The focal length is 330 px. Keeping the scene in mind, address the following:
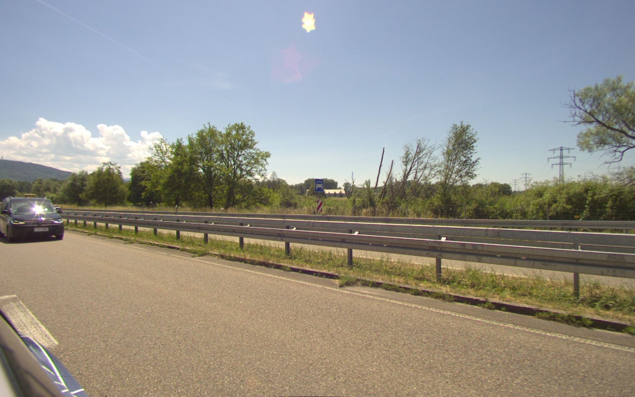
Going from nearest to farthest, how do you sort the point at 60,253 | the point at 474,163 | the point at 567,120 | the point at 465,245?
the point at 465,245
the point at 60,253
the point at 567,120
the point at 474,163

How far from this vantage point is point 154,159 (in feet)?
179

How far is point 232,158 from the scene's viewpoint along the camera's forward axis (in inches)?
1872

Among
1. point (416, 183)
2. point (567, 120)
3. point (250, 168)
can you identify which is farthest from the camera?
point (250, 168)

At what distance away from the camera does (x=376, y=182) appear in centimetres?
3041

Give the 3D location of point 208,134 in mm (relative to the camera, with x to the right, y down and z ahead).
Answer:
(-14808, -8696, 46794)

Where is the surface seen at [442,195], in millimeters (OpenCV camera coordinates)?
(10367, -187, 26263)

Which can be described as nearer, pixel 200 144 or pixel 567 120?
pixel 567 120

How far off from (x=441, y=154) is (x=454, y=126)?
10.3 feet

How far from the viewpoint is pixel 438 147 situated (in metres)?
30.1

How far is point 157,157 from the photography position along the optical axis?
180ft

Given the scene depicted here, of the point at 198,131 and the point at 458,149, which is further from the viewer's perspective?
the point at 198,131

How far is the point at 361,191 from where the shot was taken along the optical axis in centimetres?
3181

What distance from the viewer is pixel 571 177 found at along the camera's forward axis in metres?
29.7

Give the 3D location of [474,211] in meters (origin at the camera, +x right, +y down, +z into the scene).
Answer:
(11.62, 0.99, 23.76)

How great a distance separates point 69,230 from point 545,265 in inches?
895

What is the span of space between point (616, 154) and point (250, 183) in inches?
1695

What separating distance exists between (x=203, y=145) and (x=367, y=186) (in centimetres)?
2549

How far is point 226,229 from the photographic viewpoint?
9795mm

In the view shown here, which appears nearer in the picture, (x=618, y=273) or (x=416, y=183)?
(x=618, y=273)

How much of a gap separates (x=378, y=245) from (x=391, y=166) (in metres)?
23.4

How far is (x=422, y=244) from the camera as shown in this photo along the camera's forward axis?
19.5 feet

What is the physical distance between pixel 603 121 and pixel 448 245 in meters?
24.6
